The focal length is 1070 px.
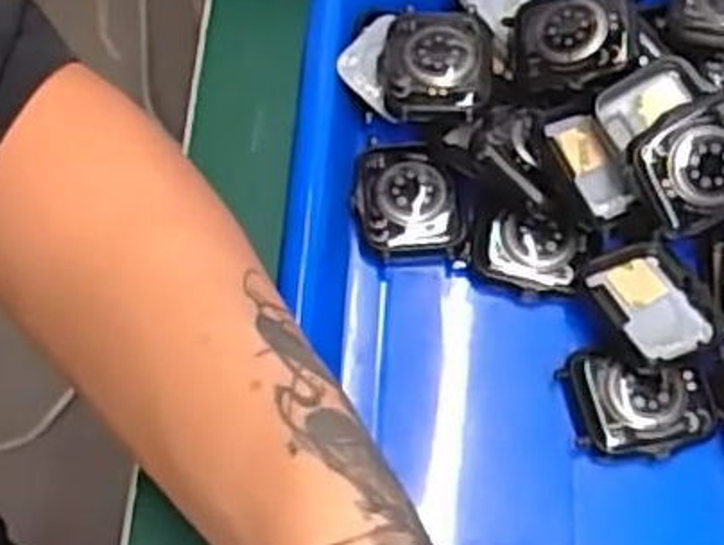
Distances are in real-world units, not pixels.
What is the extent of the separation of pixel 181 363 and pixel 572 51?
7.13 inches

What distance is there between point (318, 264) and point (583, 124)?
102 millimetres

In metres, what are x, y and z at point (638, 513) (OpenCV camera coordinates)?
(0.086, 0.075, 0.339)

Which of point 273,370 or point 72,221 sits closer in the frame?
point 273,370

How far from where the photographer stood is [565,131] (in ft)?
1.185

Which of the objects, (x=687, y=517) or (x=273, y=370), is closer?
(x=273, y=370)

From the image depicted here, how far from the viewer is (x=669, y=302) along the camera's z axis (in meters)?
0.357

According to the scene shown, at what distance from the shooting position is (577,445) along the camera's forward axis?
0.345 meters

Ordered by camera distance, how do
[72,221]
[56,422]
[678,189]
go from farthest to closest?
[56,422] > [678,189] > [72,221]

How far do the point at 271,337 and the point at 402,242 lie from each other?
9.8cm

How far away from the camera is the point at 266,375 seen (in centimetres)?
26.4

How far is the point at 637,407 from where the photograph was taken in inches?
13.23

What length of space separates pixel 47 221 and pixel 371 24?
5.54 inches

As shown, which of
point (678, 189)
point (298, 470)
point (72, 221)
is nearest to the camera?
point (298, 470)

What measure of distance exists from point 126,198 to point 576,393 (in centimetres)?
15.4

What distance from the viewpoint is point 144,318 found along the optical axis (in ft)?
0.934

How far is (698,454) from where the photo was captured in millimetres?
339

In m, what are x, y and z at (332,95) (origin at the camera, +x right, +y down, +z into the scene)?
(-0.011, -0.064, 0.385)

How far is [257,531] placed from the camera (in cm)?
24.5

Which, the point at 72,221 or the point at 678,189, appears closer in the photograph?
the point at 72,221

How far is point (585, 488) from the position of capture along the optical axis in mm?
343

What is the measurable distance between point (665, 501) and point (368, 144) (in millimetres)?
156

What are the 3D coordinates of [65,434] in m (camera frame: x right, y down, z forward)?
(-0.312, 0.171, 1.113)
